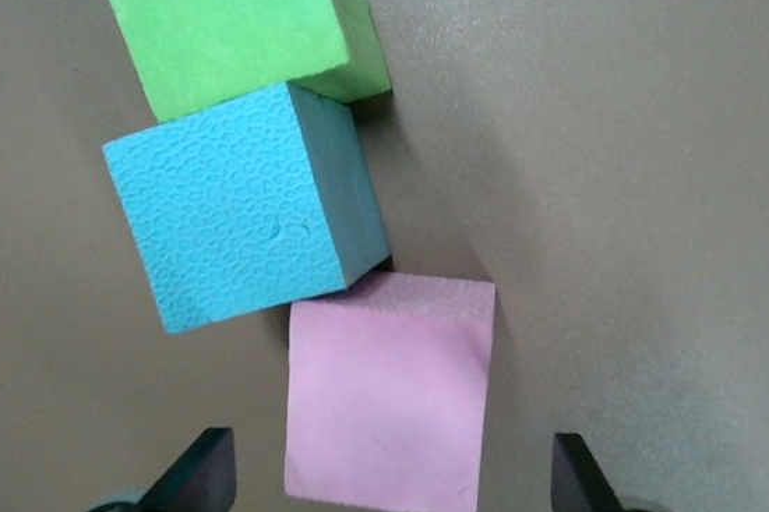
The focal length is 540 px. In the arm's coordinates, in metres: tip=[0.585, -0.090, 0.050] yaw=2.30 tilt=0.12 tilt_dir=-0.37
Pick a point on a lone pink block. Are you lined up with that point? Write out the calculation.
Lone pink block: pixel (390, 396)
Where the gripper would land: (394, 460)
Error right in the picture: about -0.001 m
Error up in the picture: about 0.022 m
Picture right, in the arm's axes = (cos(yaw), sin(yaw)) = (cos(2.30), sin(2.30)) = (-0.666, 0.746)
Picture up, in the arm's axes = (-sin(yaw), cos(yaw)) = (-0.746, -0.666)
Move = error right * picture right + error up * picture up = -0.001 * (-0.666, 0.746) + 0.022 * (-0.746, -0.666) = (-0.016, -0.015) m
New position = tip + move = (0.585, -0.090) + (-0.016, -0.015) = (0.569, -0.105) m
Length of the move = sqrt((-0.016)^2 + (-0.015)^2) = 0.022 m
Lined up (within 0.02 m)? 0.022 >= 0.02, so no
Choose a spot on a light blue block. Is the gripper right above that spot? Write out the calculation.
Light blue block: pixel (243, 209)
Where the gripper would land: (394, 460)
Error right in the picture: about -0.040 m
Error up in the picture: about 0.077 m
Picture right, in the arm's axes = (cos(yaw), sin(yaw)) = (cos(2.30), sin(2.30)) = (-0.666, 0.746)
Picture up, in the arm's axes = (-sin(yaw), cos(yaw)) = (-0.746, -0.666)
Move = error right * picture right + error up * picture up = -0.040 * (-0.666, 0.746) + 0.077 * (-0.746, -0.666) = (-0.031, -0.081) m
New position = tip + move = (0.585, -0.090) + (-0.031, -0.081) = (0.554, -0.171) m
Length of the move = sqrt((-0.031)^2 + (-0.081)^2) = 0.087 m
Lined up (within 0.02 m)? 0.087 >= 0.02, so no
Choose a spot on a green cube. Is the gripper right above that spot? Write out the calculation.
Green cube: pixel (222, 4)
Where the gripper would land: (394, 460)
Error right in the picture: about -0.043 m
Error up in the picture: about 0.132 m
Picture right, in the arm's axes = (cos(yaw), sin(yaw)) = (cos(2.30), sin(2.30)) = (-0.666, 0.746)
Picture up, in the arm's axes = (-sin(yaw), cos(yaw)) = (-0.746, -0.666)
Move = error right * picture right + error up * picture up = -0.043 * (-0.666, 0.746) + 0.132 * (-0.746, -0.666) = (-0.070, -0.120) m
New position = tip + move = (0.585, -0.090) + (-0.070, -0.120) = (0.515, -0.210) m
Length of the move = sqrt((-0.070)^2 + (-0.120)^2) = 0.139 m
Lined up (within 0.02 m)? 0.139 >= 0.02, so no
